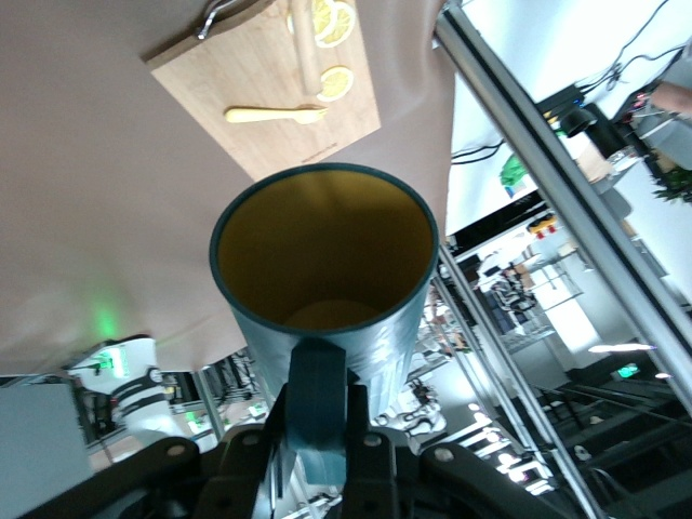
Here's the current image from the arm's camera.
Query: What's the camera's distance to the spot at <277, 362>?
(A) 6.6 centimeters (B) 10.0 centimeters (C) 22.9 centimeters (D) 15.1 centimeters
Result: D
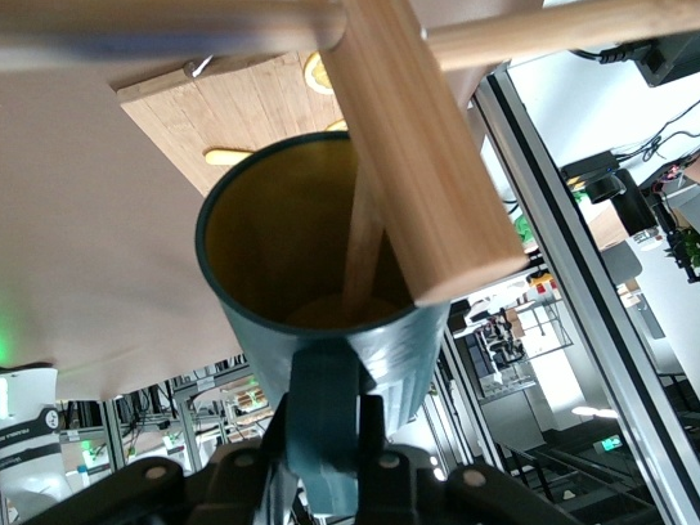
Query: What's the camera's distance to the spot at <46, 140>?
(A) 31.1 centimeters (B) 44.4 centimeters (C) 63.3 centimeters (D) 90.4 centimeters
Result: B
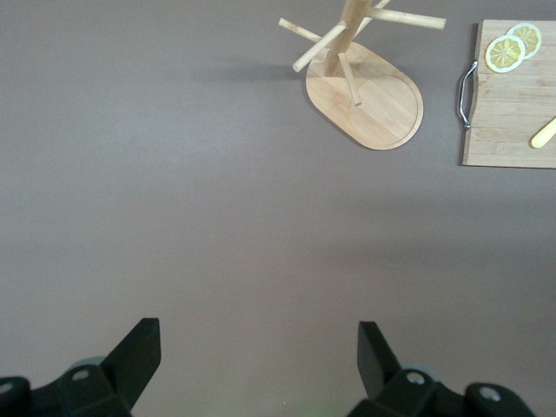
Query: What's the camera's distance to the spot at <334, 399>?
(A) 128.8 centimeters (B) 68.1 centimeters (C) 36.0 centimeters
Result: B
